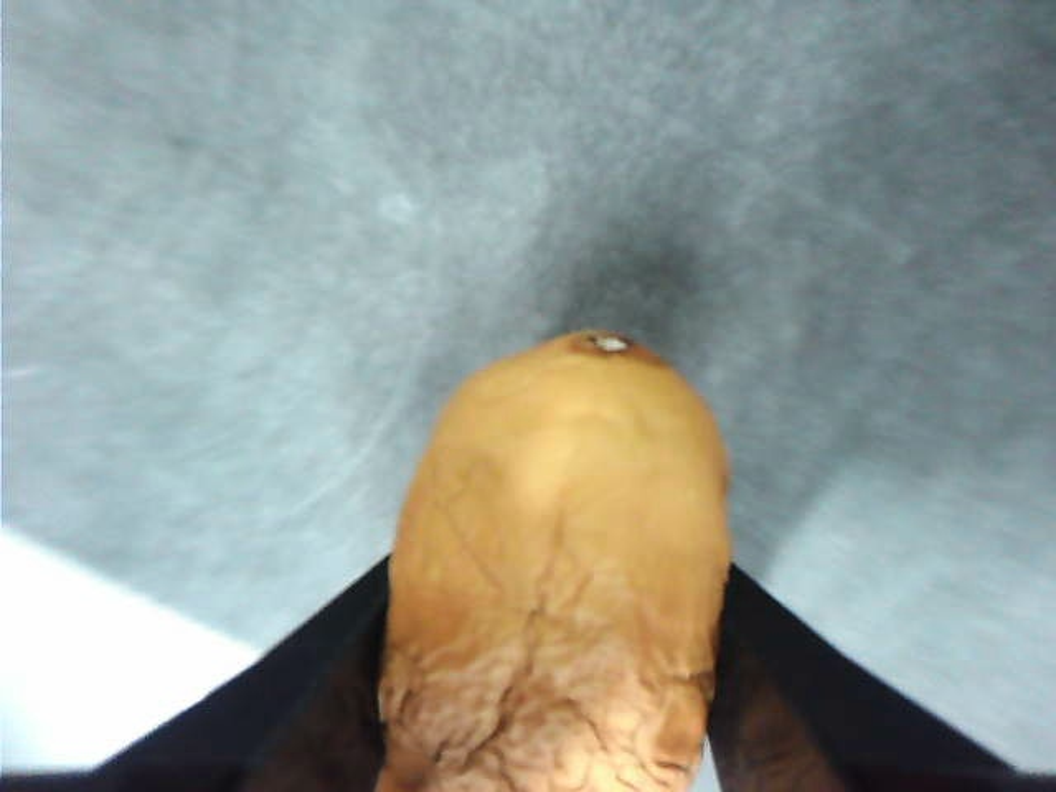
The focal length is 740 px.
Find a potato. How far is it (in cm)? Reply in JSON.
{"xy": [553, 563], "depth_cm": 8.2}
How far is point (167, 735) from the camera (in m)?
0.073
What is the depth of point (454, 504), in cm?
9.0
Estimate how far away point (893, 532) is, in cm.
14.6
